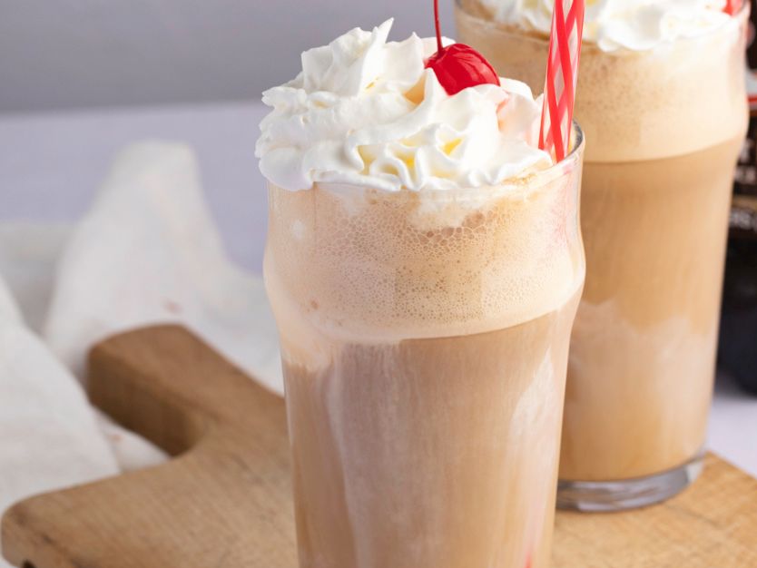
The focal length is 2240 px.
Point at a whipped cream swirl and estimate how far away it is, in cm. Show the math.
Position in the image: (393, 122)
Edges: (269, 113), (537, 133)
Span in the image = sqrt((537 - 269)^2 + (133 - 113)^2) = 269 px
Physical span ≈ 7.1 cm
Distance from the camera = focal length * physical span / span in the image = 2240 * 7.1 / 269 = 59.1 cm
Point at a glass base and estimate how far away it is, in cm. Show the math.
Position in the image: (627, 489)
Edges: (555, 504), (702, 470)
Span in the image = sqrt((702 - 555)^2 + (504 - 470)^2) = 151 px
Physical span ≈ 4.9 cm
Distance from the camera = focal length * physical span / span in the image = 2240 * 4.9 / 151 = 72.7 cm
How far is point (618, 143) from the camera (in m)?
0.665
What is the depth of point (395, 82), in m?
0.602
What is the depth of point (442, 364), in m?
0.596
